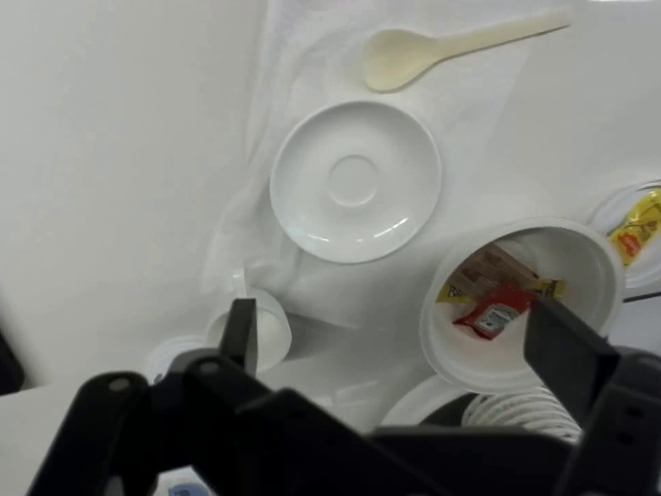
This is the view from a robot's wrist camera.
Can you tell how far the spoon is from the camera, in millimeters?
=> 324
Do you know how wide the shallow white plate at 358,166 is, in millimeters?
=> 118
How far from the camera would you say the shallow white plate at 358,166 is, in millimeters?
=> 353
